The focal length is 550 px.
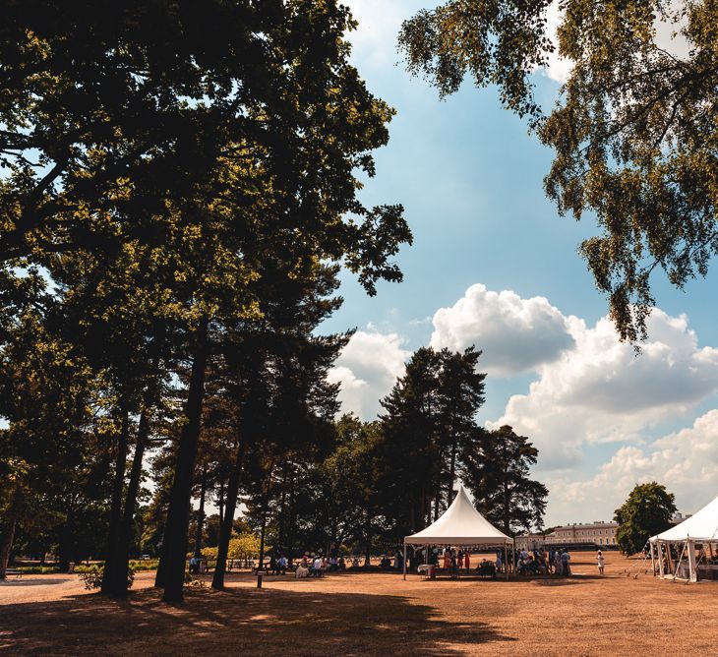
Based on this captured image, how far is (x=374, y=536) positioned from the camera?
178ft

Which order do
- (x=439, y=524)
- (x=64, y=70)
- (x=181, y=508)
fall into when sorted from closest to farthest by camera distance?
(x=64, y=70) → (x=181, y=508) → (x=439, y=524)

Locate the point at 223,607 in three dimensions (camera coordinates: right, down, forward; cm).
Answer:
(-403, 830, 1623)

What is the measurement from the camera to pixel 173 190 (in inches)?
364

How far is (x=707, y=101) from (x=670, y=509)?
47.2 metres

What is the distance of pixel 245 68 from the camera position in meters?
8.30

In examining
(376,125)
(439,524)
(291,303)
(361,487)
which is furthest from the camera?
(361,487)

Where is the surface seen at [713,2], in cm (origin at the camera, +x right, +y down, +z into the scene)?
(722, -664, 1111)

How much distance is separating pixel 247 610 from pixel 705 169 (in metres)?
16.1

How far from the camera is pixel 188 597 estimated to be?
62.2ft

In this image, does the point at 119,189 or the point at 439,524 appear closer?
the point at 119,189

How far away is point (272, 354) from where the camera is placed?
2214 centimetres

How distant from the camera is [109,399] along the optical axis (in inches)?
569

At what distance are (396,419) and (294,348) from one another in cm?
2903

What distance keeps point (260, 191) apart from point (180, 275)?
2.94m

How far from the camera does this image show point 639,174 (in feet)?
46.1

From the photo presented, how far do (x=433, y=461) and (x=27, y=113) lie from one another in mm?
38410

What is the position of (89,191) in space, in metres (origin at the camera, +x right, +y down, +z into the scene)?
(-4.75, -2.41, 9.59)

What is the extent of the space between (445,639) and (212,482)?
35.1m

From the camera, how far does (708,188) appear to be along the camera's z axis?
1202 centimetres

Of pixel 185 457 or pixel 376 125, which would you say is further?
pixel 185 457

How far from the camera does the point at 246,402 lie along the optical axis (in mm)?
21812

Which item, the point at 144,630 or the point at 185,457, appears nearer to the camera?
the point at 144,630
